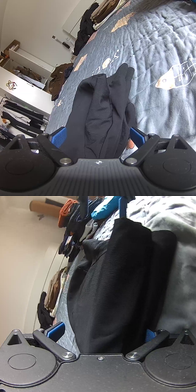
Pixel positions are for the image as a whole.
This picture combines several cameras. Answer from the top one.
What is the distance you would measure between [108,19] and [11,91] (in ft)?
6.64

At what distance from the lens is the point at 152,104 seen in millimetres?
196

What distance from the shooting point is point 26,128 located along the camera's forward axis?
1852mm

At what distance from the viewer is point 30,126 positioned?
186.3 centimetres

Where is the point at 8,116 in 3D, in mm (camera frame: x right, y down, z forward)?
(-1679, 326, 1597)

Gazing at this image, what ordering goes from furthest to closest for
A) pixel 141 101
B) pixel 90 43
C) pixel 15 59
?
pixel 15 59 > pixel 90 43 > pixel 141 101

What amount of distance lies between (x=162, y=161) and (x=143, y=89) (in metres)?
0.20

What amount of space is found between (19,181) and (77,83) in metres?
0.69

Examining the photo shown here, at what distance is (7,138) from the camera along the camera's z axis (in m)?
1.54

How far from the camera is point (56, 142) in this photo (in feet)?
0.30

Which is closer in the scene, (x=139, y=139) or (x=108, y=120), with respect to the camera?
(x=139, y=139)

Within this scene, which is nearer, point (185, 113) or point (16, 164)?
point (16, 164)

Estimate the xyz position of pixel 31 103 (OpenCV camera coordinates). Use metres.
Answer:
(-1.258, 0.098, 1.872)

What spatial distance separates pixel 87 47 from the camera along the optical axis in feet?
3.49

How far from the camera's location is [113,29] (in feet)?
2.23

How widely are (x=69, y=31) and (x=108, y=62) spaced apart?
5.388 feet

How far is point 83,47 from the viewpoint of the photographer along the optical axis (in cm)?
131.5

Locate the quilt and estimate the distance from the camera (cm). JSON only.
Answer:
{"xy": [167, 45], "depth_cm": 21.7}
